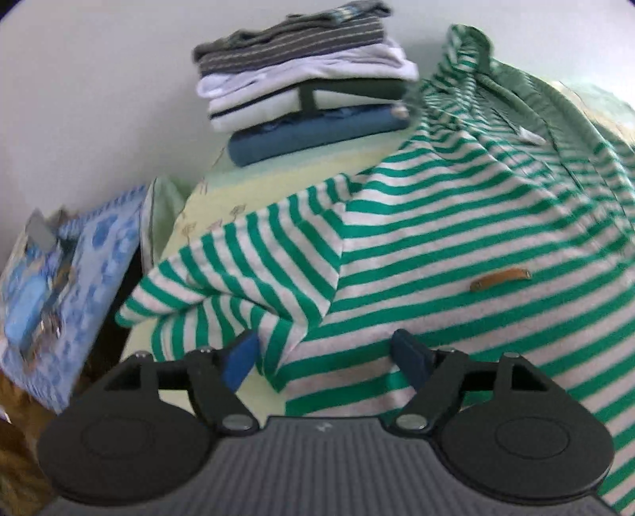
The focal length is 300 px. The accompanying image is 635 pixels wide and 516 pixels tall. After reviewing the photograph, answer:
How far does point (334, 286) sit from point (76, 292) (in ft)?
1.355

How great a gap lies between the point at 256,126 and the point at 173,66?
0.267m

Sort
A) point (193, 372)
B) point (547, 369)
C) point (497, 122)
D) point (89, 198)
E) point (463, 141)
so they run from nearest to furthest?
point (193, 372) → point (547, 369) → point (463, 141) → point (497, 122) → point (89, 198)

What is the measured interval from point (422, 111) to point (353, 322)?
0.302m

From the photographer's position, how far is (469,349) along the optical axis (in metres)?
0.145

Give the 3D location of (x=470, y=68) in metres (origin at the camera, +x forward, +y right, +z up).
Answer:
(0.335, 0.214, 0.296)

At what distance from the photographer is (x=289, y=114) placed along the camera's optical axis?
1.029 ft

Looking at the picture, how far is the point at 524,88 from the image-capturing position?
0.295 m

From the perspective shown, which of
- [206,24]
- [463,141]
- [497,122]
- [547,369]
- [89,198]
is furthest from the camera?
[89,198]

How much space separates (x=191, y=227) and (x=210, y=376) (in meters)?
0.259

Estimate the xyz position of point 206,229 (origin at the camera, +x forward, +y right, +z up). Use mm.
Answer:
(286, -125, 36)

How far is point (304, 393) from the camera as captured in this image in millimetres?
156

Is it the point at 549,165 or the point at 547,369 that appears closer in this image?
the point at 547,369

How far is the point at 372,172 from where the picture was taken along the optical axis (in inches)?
10.08

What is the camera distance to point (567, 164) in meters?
0.207

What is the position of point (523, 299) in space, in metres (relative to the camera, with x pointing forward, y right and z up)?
(0.152, 0.119, -0.021)

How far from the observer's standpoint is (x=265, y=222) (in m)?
0.231

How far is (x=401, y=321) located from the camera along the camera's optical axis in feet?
0.553

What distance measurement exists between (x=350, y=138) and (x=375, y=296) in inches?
8.96

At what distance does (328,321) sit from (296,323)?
2.1 centimetres

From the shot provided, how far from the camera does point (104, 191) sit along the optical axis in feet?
1.794

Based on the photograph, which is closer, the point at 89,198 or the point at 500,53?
the point at 500,53
